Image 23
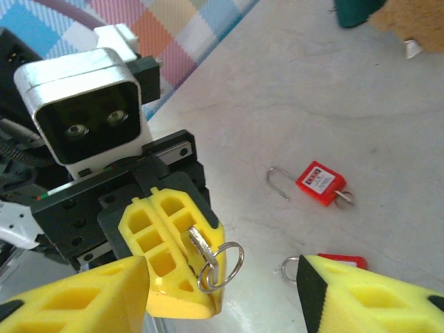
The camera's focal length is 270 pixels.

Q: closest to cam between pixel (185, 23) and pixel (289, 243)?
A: The nearer one is pixel (289, 243).
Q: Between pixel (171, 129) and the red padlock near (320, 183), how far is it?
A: Estimated: 15.2 in.
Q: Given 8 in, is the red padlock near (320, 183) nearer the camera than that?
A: No.
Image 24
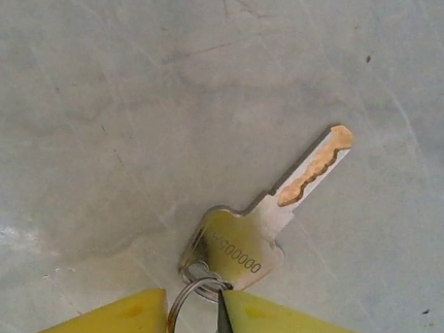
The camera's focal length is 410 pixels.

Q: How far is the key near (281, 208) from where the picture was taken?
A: It's roughly 3.9 in from the lens.
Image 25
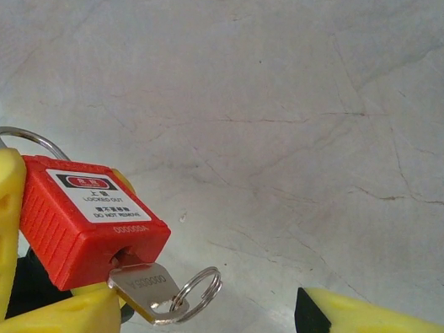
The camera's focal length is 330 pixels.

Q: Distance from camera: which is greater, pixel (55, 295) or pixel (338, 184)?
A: Pixel (338, 184).
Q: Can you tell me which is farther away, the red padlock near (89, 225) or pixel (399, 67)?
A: I think pixel (399, 67).
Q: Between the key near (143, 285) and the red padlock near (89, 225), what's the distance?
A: My estimate is 1.0 in.
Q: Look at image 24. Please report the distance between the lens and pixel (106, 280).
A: 3.8 in.
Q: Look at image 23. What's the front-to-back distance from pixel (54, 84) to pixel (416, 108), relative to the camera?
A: Approximately 8.7 in.
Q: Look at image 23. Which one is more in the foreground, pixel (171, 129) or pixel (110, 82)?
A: Pixel (110, 82).
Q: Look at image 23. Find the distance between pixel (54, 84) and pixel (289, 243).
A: Around 12.0 in.
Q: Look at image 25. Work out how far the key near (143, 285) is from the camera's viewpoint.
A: I'd estimate 3.9 in.
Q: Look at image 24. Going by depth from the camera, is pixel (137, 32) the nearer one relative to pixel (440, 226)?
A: Yes.
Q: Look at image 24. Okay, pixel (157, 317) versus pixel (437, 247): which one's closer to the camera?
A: Pixel (157, 317) is closer to the camera.
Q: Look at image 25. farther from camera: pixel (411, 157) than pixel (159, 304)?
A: Yes.
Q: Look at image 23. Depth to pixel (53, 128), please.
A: Estimated at 4.1 in.
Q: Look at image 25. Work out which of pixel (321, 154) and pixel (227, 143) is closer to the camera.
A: The nearer one is pixel (321, 154).
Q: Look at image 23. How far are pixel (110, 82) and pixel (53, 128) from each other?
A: I get 1.1 in.
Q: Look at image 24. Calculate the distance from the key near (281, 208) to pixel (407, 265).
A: ~1.8 in
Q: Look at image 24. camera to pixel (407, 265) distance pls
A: The depth is 4.6 in.
